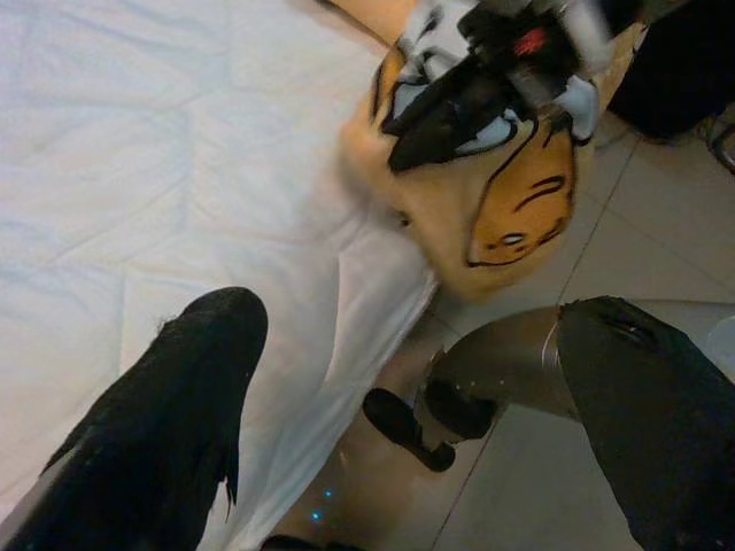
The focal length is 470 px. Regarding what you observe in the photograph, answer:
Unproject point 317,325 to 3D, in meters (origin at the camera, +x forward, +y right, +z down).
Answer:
(0.284, -0.032, 0.027)

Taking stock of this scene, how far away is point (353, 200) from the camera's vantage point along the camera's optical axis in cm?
30.7

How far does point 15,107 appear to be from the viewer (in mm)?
268

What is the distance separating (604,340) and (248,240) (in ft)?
0.732

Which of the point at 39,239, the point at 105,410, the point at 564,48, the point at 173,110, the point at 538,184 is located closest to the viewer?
the point at 105,410

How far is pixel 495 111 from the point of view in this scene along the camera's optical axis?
0.800 ft

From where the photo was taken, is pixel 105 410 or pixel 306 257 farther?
pixel 306 257

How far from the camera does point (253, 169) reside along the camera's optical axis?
28.9cm

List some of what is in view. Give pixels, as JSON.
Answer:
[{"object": "tiled floor", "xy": [597, 264]}]

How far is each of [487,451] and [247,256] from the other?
2.441 feet

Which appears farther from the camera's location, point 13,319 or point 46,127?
point 46,127

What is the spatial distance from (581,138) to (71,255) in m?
0.363

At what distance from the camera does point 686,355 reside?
73 mm

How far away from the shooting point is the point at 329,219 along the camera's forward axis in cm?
29.8

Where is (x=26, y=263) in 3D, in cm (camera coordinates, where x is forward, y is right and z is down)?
(23.6, -17.6, -0.9)

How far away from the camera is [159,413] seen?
6.0 cm

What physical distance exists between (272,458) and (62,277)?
150mm

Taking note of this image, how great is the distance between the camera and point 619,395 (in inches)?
3.12
